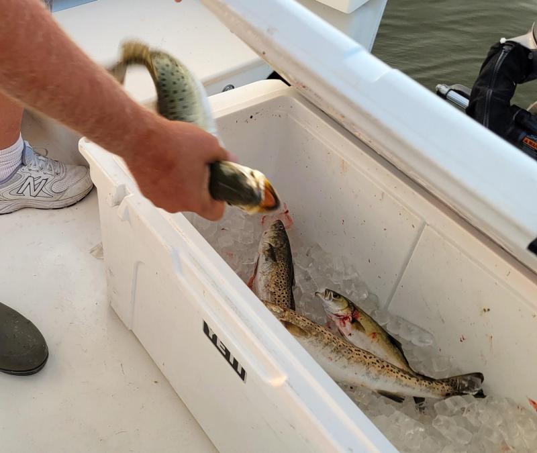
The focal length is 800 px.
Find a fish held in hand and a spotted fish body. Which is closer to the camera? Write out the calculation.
Fish held in hand: pixel (199, 113), depth ≈ 108.8 cm
Spotted fish body: pixel (368, 364), depth ≈ 120.4 cm
Depths: 108.8 < 120.4
Answer: fish held in hand
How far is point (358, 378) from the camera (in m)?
1.202
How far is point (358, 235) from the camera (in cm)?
138.2
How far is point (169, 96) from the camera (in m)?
1.111
